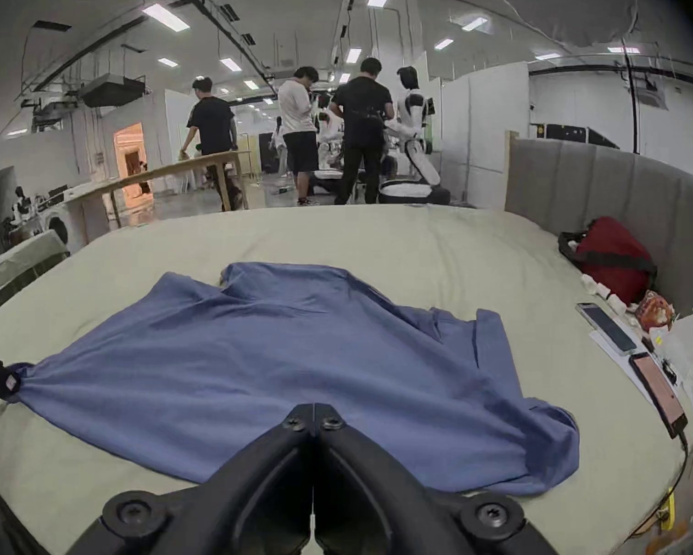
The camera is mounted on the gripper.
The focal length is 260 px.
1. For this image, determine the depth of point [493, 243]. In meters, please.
0.633 meters
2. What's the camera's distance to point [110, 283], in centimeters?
45.5 centimeters
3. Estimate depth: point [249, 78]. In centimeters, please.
577.3 centimeters
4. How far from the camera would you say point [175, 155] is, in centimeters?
531.2 centimeters
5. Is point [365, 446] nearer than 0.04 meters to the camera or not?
no
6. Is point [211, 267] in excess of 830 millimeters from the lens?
no
